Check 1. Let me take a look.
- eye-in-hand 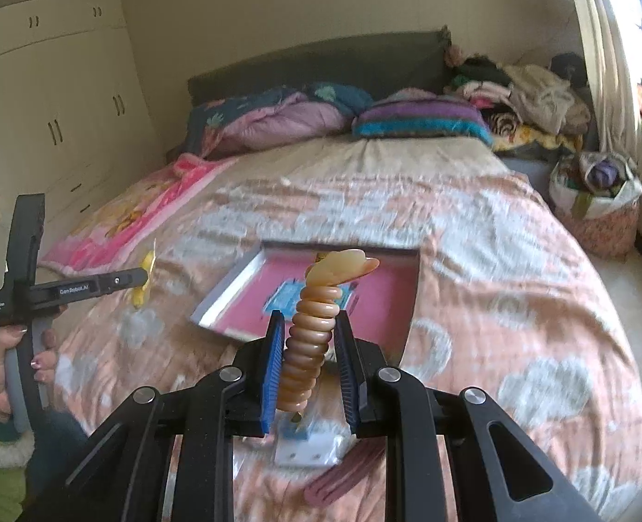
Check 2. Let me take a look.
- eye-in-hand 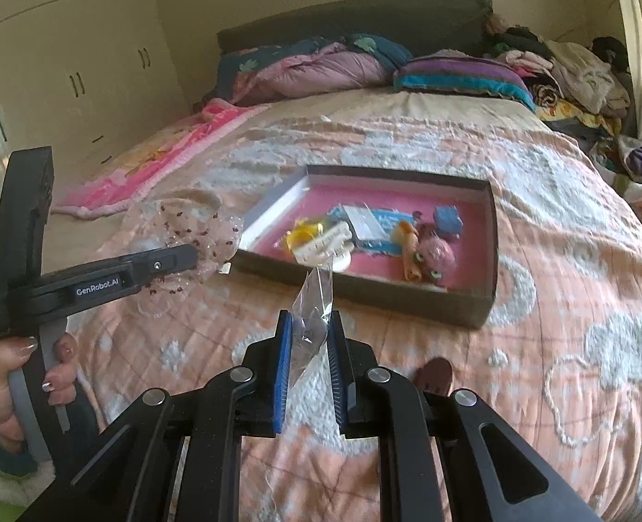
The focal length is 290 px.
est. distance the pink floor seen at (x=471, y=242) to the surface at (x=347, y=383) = 29cm
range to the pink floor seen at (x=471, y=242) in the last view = 31cm
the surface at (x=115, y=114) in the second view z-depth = 173cm
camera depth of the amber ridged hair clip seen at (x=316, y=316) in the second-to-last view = 12cm
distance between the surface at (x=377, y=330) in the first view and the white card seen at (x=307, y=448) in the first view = 18cm
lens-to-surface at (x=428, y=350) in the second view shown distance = 23cm
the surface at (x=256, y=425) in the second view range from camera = 6cm
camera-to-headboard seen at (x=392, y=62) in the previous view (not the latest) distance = 160cm
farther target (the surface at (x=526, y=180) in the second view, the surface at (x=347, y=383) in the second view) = the surface at (x=526, y=180) in the second view
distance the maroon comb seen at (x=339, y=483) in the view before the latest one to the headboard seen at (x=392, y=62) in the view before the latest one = 217cm
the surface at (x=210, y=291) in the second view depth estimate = 32cm
